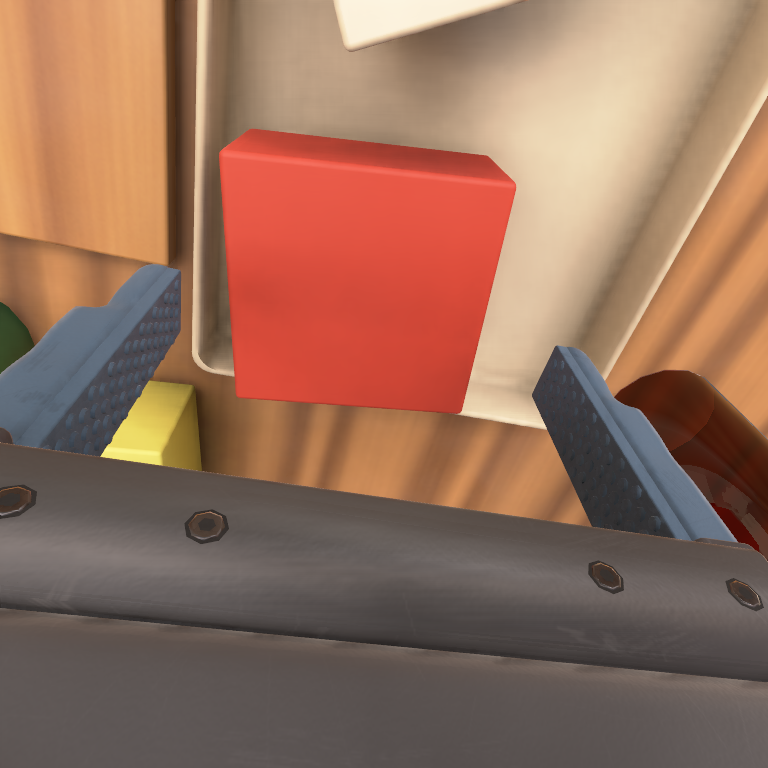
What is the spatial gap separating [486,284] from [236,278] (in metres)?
0.084

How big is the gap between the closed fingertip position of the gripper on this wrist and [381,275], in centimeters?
2.8

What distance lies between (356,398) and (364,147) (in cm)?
9.0

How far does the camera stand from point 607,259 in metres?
0.250

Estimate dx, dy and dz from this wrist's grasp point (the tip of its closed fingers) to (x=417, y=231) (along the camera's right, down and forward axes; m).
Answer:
(0.014, -0.035, 0.008)

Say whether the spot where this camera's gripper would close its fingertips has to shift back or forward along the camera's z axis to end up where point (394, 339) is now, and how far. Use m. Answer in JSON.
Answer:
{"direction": "forward", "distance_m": 0.030}

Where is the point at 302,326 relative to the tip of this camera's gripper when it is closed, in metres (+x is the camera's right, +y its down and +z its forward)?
(-0.025, -0.006, 0.026)

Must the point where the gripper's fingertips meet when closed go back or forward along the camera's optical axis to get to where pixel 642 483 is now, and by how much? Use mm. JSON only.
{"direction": "back", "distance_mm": 46}

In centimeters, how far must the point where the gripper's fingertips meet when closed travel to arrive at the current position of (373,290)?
2.6

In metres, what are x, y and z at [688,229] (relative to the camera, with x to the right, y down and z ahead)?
(0.126, -0.064, 0.207)

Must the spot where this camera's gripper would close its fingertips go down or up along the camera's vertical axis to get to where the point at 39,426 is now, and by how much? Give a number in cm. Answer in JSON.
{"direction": "down", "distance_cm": 2.1}

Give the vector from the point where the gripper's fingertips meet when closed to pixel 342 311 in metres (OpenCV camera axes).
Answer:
(-0.011, -0.011, 0.023)

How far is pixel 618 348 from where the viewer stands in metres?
0.239

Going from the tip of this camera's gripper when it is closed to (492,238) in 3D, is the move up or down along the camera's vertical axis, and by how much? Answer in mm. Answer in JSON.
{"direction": "up", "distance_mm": 33}

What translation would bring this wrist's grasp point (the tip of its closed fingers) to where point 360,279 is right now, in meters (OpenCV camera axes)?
(-0.004, -0.021, 0.017)

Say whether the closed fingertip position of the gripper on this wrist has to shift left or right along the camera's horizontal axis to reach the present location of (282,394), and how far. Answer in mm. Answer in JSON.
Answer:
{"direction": "left", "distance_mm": 36}

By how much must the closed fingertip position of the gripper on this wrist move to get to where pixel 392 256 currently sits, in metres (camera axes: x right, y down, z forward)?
(0.006, -0.028, 0.013)

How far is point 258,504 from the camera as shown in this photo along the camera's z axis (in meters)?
0.062

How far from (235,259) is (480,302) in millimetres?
84

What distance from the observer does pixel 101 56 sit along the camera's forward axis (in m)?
0.193
